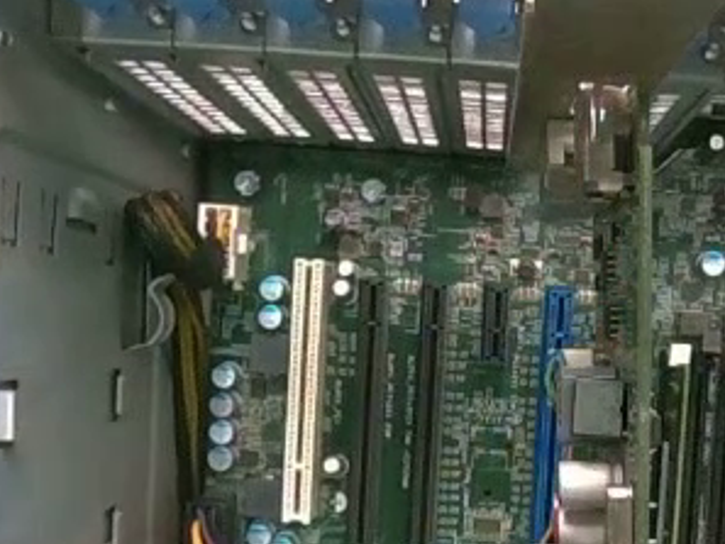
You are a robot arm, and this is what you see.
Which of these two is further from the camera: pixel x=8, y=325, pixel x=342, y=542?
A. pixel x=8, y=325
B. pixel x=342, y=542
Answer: B
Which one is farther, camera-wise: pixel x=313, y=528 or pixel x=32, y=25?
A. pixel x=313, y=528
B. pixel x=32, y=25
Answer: A
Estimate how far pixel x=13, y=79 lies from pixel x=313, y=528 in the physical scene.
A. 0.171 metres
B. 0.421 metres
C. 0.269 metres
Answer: A
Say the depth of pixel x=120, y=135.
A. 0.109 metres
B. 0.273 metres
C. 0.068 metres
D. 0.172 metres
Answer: B
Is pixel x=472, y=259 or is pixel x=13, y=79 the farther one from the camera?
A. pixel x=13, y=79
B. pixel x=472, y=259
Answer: B
